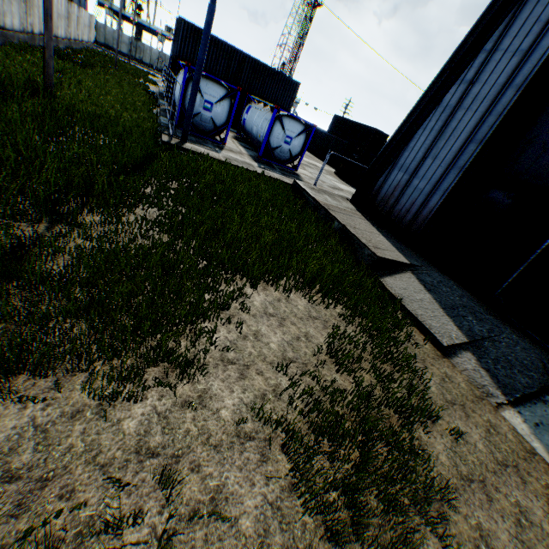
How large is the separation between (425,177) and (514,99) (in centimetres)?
322

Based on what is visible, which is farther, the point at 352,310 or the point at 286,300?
the point at 352,310

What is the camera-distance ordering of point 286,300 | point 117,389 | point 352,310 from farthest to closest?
point 352,310 > point 286,300 > point 117,389

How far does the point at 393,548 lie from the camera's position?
105 inches

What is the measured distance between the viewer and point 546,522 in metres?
3.65

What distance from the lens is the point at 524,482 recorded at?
4.07 m

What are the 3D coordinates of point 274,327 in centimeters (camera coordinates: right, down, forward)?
(-1, 92, 477)

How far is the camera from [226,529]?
234cm

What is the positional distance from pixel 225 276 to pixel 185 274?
96cm

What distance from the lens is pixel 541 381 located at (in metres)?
5.96

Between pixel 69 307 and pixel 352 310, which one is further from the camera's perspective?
pixel 352 310

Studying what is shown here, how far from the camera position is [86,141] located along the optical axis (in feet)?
26.2

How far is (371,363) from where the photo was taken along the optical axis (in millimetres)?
4828

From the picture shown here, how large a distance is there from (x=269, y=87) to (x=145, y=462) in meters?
32.8

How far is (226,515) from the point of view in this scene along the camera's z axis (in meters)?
2.25

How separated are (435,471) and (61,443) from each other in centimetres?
432

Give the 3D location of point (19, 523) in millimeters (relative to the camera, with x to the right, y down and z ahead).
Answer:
(-1807, 1764, 1943)

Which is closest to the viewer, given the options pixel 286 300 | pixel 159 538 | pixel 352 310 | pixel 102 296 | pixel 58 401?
pixel 159 538

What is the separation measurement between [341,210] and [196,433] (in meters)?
10.4

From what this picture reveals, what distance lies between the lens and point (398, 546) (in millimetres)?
2598

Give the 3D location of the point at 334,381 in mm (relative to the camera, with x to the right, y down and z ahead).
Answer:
(898, 1587, 4078)

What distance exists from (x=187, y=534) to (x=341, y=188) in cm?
2121

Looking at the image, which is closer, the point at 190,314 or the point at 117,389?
the point at 117,389
